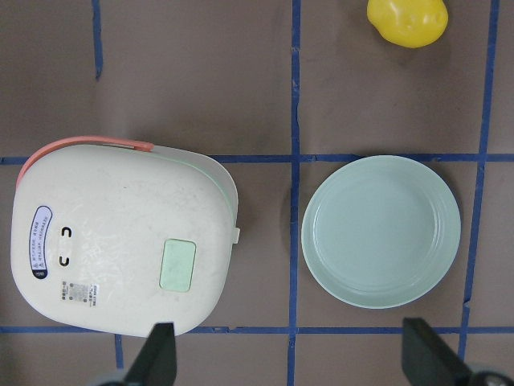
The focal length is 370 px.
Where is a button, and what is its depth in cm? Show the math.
Position in the image: (179, 251)
Edges: (173, 291), (181, 240)
Size in pixels = sqrt((181 - 173)**2 + (291 - 240)**2) = 52 px
Real size ~ 4.4 cm
Depth = focal length * real size / size in pixels = 370 * 4.4 / 52 = 31.3 cm
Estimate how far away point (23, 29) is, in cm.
45.6
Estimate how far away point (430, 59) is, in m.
0.453
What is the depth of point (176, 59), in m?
0.459
